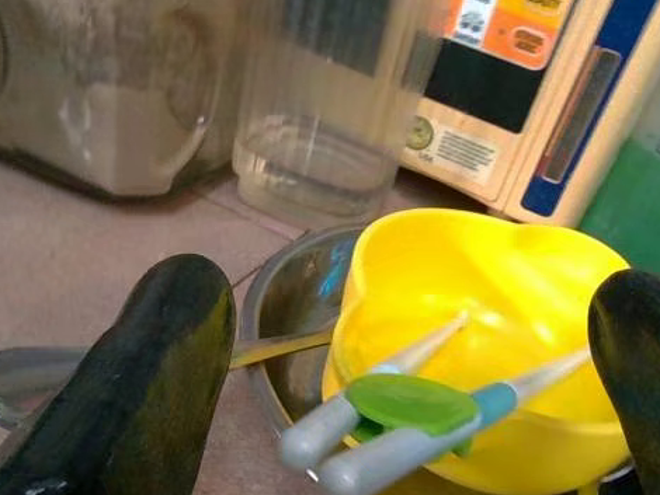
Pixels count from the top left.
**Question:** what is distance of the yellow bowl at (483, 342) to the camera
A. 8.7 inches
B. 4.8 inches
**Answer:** A

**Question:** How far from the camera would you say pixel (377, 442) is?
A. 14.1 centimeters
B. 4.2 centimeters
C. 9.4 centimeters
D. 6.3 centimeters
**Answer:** C

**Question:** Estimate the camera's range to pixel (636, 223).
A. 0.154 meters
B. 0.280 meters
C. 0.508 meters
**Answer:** B

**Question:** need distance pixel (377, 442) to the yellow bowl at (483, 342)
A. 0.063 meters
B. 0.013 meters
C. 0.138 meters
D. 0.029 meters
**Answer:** C

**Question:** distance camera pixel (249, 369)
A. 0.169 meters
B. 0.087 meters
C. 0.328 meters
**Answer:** A

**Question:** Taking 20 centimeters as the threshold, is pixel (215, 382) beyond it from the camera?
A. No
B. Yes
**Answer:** A

